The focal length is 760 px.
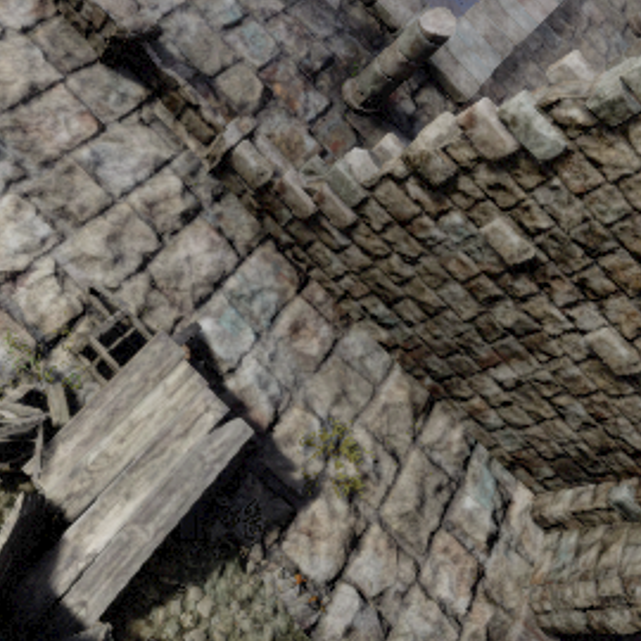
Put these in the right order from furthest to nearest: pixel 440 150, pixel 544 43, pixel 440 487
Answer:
pixel 544 43 > pixel 440 487 > pixel 440 150

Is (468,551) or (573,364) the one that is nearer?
(573,364)

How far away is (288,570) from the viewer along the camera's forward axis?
9234mm

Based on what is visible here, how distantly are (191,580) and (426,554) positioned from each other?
3.11 m

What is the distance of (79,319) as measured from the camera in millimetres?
8819

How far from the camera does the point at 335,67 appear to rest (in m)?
12.4

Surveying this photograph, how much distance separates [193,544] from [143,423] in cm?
154

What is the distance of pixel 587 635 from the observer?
33.4 ft

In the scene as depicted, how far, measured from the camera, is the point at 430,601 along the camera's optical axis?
10.0 metres

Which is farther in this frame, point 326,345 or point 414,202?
point 326,345

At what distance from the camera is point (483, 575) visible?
10498 millimetres

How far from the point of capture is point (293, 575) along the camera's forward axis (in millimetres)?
9242

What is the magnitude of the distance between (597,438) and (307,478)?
12.0 feet

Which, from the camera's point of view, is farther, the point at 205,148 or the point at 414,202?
the point at 205,148

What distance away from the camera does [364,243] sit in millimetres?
9738

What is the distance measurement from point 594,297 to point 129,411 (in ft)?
16.8

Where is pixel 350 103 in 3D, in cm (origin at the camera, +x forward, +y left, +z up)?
(1211, -50, 361)

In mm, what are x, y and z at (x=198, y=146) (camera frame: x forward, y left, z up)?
(10387, 1700, 2461)

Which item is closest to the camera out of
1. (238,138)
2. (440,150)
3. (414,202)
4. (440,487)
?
(440,150)

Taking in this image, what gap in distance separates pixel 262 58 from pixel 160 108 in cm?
220

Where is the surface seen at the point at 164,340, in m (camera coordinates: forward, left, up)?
(8.32, 1.64, -0.15)

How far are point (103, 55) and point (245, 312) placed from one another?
12.9ft

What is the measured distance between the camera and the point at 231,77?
11082 mm
